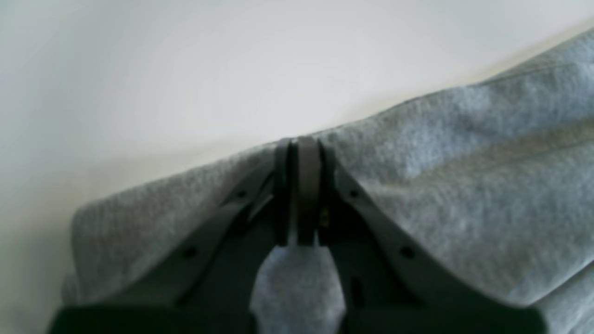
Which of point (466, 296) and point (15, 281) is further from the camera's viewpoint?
point (15, 281)

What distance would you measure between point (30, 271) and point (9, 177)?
52 mm

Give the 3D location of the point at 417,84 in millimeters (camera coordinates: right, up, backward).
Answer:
(53, 39, -115)

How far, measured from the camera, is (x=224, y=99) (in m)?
0.122

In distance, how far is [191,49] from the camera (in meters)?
0.125

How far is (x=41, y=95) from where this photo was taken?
132 mm

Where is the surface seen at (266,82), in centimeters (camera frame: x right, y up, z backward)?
(-1.7, 4.2, -12.1)

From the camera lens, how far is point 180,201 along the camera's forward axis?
4.33 inches

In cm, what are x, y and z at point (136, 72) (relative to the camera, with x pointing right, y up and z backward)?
(-8.4, 5.0, -12.8)

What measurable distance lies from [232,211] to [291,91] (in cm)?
6.9

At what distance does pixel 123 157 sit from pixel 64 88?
0.166 ft

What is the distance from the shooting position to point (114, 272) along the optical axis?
0.365 ft

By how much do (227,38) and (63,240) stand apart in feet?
0.438

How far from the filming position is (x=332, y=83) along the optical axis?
0.389 ft

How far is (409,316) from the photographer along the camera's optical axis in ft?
0.137

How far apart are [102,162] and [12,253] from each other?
73mm

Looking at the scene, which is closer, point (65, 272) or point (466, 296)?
point (466, 296)

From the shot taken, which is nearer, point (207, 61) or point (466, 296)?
point (466, 296)

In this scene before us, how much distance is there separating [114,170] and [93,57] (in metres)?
0.061

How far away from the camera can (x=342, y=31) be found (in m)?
0.119

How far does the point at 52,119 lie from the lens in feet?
0.430
